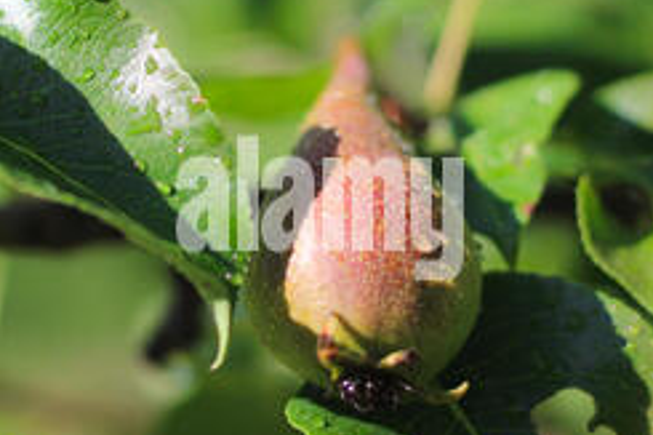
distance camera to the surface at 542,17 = 12 inches
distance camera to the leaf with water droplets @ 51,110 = 8 inches
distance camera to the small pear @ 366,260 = 8 inches
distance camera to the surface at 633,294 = 9 inches
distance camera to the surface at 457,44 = 11 inches
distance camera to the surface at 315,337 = 8 inches
